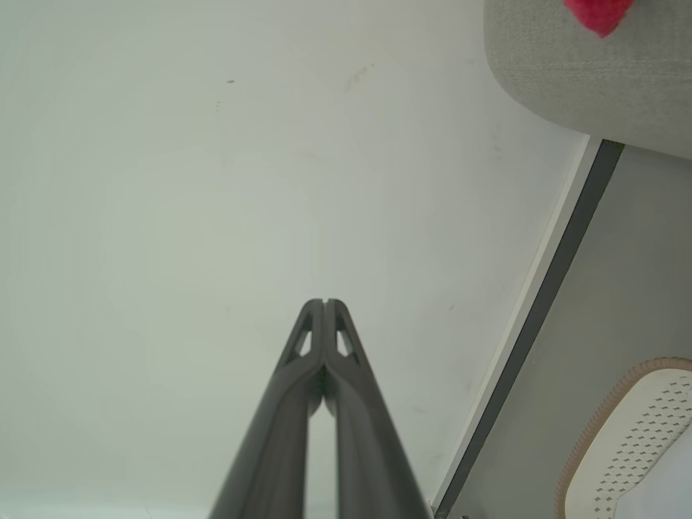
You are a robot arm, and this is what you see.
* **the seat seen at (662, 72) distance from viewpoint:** 0.189 meters
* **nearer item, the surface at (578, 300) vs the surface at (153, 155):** the surface at (153, 155)
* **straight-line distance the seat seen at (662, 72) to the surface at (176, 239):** 0.577 meters
